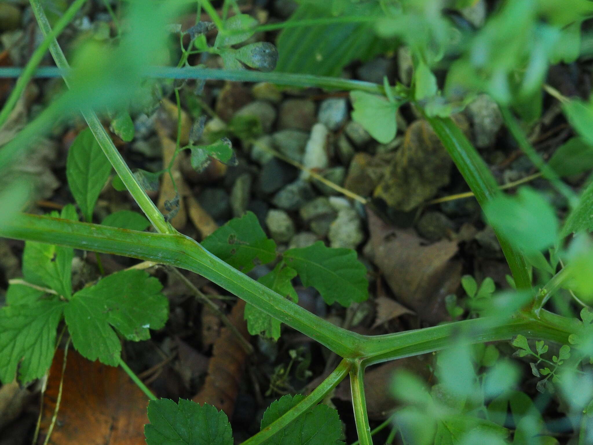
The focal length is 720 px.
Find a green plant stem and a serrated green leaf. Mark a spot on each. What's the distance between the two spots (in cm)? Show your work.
Green plant stem: at (478, 187), depth ~ 27.0 cm
Serrated green leaf: at (115, 311), depth ~ 27.6 cm
Gap in the image plane ~ 14.5 cm
Depth gap = 27.6 - 27.0 = 0.6 cm
Distance = sqrt(gap in the image plane**2 + depth gap**2) = sqrt(14.5**2 + 0.6**2) = 14.5 cm
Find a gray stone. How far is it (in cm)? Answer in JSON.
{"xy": [315, 151], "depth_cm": 36.5}
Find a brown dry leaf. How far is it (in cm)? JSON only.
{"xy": [226, 366], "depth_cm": 31.0}
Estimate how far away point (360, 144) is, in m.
0.361
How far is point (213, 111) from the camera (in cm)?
38.7
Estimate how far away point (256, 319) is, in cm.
26.6
